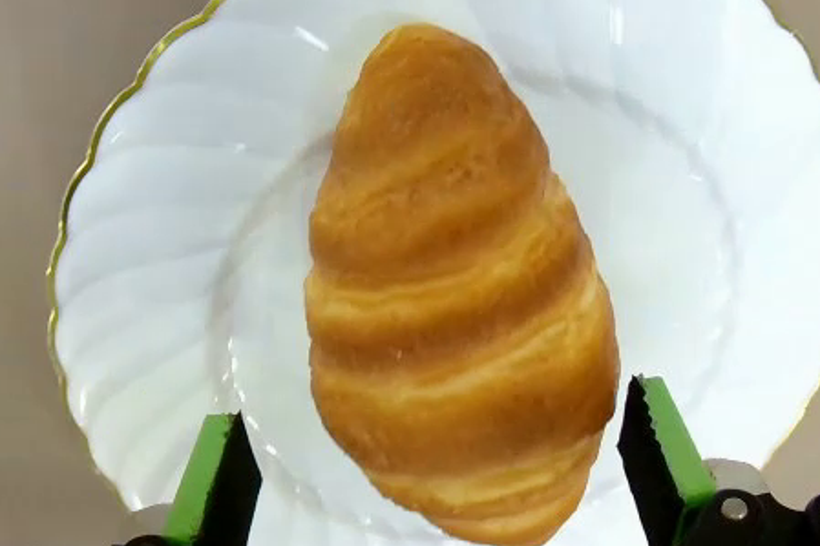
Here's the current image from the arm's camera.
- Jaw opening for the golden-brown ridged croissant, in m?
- About 0.062 m
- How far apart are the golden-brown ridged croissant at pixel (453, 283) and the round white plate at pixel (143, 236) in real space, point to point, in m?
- About 0.070 m
